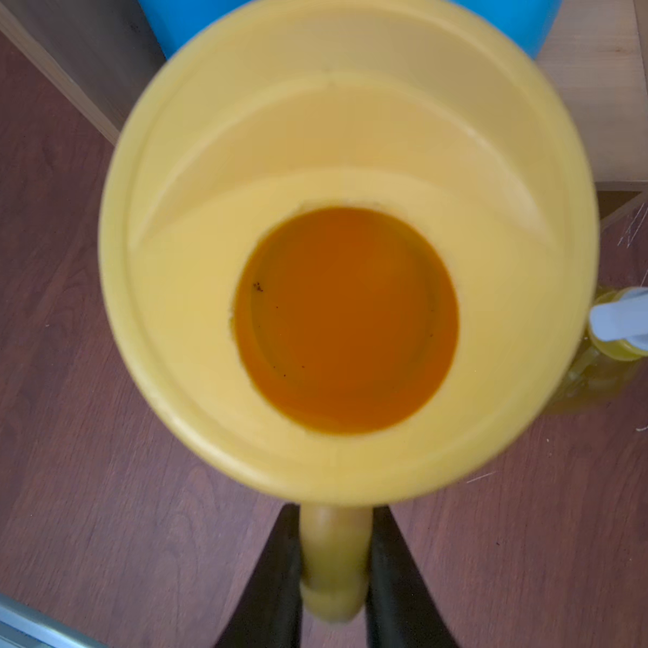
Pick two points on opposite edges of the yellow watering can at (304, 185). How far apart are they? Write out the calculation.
Real size ~ 9.0 cm
Edges: (192, 41), (505, 445)
Apparent size = sqrt((505 - 192)**2 + (445 - 41)**2) = 511 px
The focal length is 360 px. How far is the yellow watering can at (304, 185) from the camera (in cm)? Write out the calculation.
Distance = focal length * real size / apparent size = 360 * 9.0 / 511 = 6.3 cm
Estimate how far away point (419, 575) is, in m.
0.069
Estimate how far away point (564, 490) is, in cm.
28.3
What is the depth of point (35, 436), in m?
0.314
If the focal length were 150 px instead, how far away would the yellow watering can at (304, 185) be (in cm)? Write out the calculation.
Distance = focal length * real size / apparent size = 150 * 9.0 / 511 = 2.6 cm
